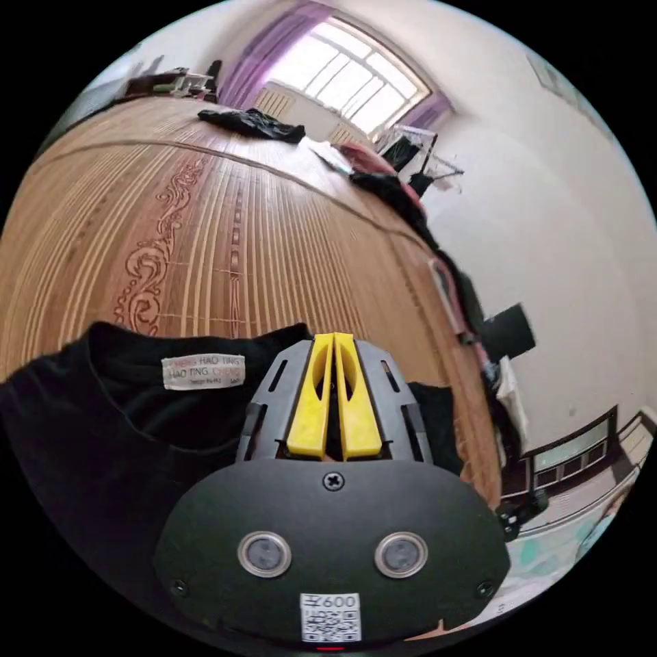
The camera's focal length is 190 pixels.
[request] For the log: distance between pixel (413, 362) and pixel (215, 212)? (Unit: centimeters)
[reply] Somewhere around 48.9 cm.
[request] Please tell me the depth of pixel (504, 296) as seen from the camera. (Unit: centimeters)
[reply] Around 216.3 cm.
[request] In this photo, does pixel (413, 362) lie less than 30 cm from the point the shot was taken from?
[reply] No
